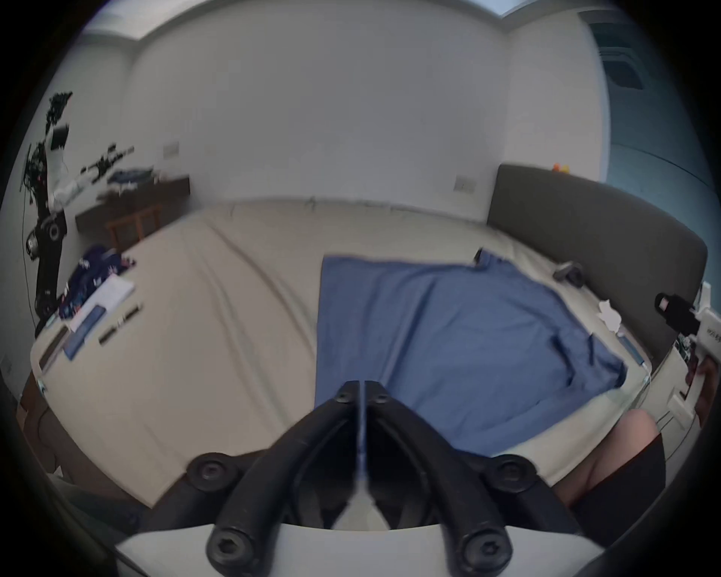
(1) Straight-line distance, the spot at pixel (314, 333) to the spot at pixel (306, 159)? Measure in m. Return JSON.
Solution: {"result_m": 1.238}
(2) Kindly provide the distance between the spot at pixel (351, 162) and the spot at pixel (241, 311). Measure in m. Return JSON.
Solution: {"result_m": 1.197}
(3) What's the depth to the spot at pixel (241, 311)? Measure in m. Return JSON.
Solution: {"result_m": 0.334}
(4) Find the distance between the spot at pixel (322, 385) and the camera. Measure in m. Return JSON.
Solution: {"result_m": 0.237}
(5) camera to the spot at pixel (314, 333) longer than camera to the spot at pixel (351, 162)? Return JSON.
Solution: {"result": false}
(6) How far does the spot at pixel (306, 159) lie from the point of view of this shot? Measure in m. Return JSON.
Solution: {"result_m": 1.147}
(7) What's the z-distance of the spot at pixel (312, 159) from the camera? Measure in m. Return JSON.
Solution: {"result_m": 1.151}
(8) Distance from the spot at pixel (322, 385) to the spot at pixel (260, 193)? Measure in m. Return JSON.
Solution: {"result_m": 1.390}
